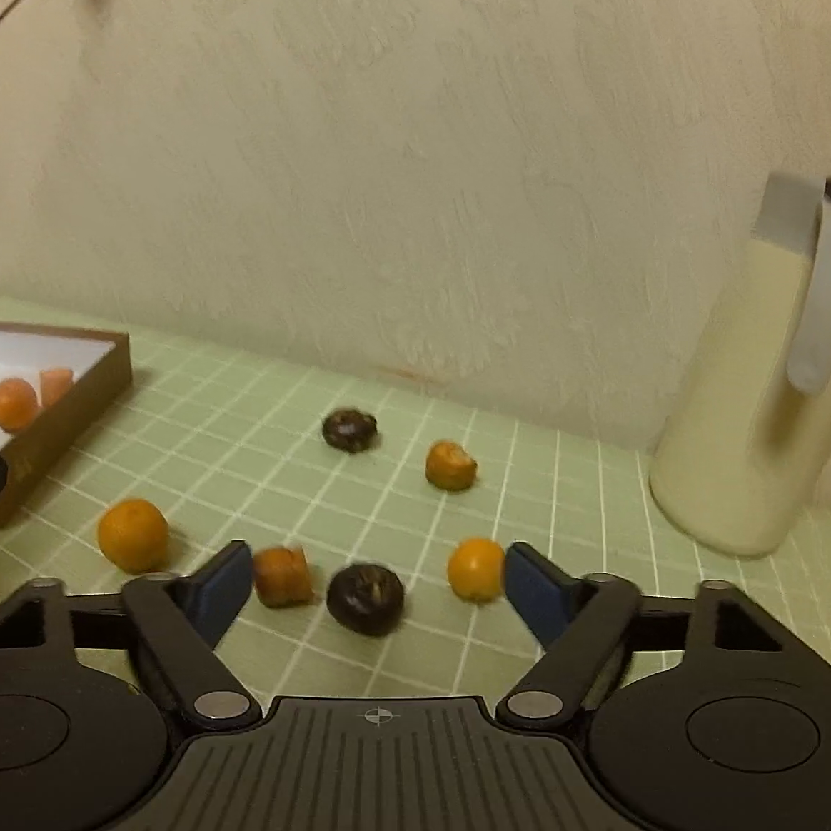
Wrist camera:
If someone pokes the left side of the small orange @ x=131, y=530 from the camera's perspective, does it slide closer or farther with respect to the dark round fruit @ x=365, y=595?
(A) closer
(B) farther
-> (A)
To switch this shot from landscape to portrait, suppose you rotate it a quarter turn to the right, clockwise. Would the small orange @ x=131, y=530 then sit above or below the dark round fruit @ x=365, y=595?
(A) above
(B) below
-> (A)
